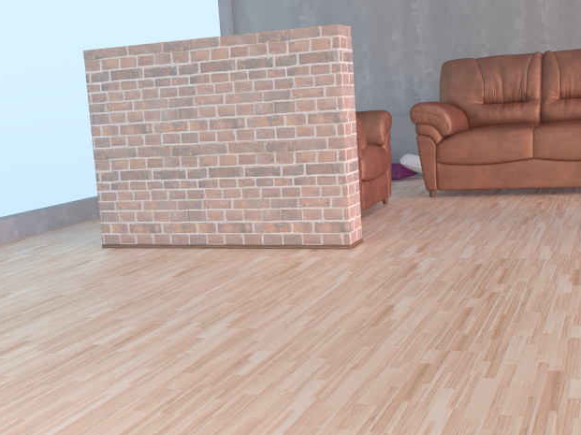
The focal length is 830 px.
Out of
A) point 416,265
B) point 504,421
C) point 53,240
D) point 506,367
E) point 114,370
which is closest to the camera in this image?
point 504,421

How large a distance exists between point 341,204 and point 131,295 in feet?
3.86

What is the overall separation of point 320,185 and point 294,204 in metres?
0.17

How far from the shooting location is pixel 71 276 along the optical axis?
376 cm

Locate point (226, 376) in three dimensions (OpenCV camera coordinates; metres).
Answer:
(-0.17, 0.43, 2.22)

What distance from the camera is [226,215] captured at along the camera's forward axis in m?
4.21

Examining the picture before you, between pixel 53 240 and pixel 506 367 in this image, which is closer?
pixel 506 367

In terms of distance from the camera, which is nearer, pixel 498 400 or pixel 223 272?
pixel 498 400

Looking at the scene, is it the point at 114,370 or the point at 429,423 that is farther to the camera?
the point at 114,370

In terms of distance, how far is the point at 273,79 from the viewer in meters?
4.00

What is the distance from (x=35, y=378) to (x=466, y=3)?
5.81m

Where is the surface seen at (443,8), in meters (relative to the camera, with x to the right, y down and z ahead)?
(1.33, -1.81, 7.23)

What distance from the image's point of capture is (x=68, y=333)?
276 cm

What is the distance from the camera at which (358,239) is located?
4.12 meters

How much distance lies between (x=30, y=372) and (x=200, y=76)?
7.03 feet

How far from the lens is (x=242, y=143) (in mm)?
4114

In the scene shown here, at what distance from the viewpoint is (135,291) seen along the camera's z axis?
11.0 ft

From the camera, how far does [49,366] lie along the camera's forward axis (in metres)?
2.41

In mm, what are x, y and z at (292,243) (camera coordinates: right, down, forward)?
(9, 130, 4100)

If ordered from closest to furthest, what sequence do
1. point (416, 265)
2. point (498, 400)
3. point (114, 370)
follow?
point (498, 400)
point (114, 370)
point (416, 265)

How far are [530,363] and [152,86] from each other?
2685 mm

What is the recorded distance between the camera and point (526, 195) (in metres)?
5.57

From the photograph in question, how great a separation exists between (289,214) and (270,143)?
0.36m
